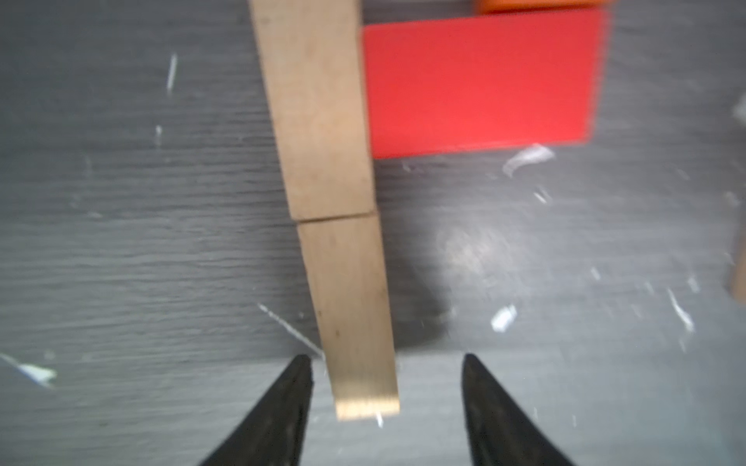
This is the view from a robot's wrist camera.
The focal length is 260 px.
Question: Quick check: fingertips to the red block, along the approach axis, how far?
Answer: 1.3 centimetres.

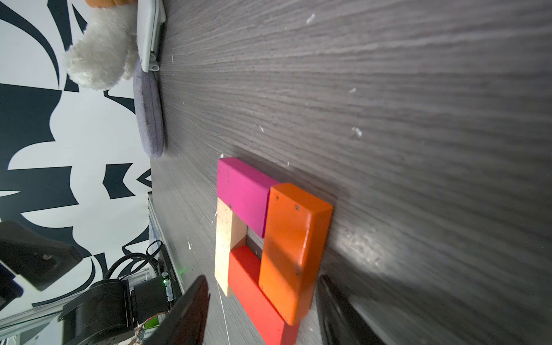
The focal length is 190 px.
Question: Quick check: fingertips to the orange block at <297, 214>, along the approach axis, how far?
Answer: 0.6 centimetres.

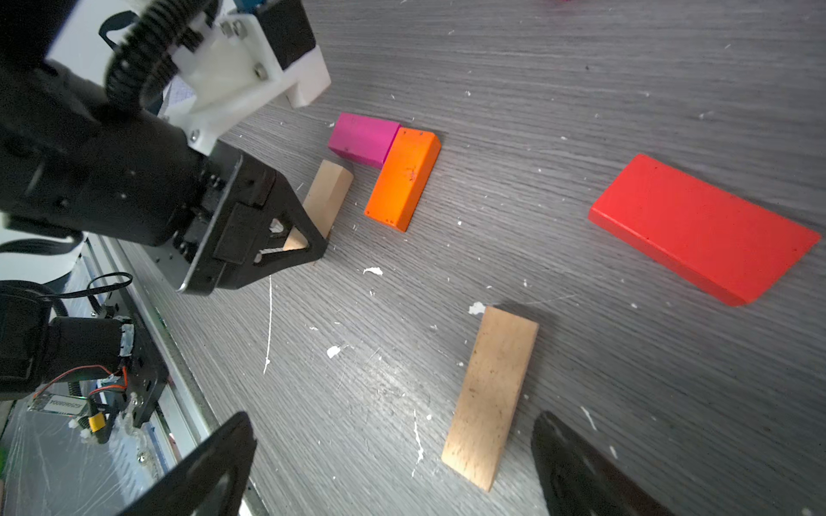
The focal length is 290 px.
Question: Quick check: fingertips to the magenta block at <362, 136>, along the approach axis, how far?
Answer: 16.1 centimetres.

